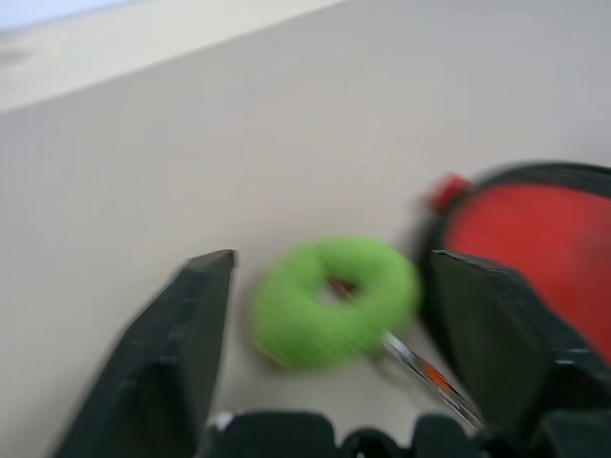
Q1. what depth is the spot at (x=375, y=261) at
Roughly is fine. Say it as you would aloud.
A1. one hundred sixty millimetres

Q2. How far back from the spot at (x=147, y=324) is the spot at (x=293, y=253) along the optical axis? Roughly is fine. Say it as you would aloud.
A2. one hundred millimetres

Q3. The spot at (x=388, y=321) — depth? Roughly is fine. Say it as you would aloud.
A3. one hundred forty-eight millimetres

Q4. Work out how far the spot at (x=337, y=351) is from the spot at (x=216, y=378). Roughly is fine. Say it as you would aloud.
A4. sixty-seven millimetres

